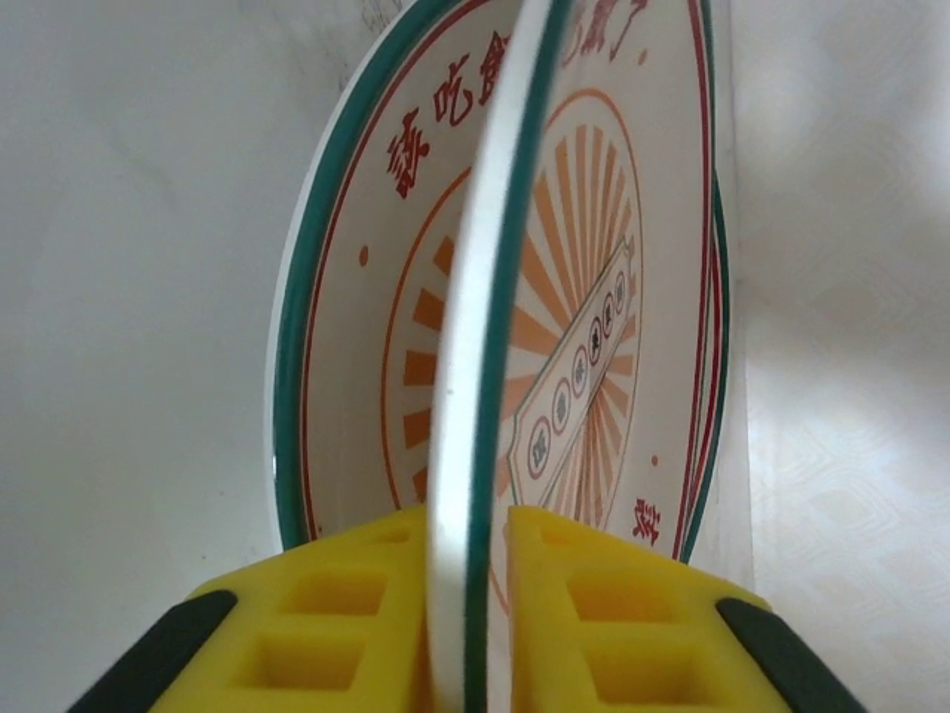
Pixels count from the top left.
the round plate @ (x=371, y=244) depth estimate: 11 centimeters
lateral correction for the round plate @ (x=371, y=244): left
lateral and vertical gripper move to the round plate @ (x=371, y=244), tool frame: left by 2 centimeters, up by 4 centimeters
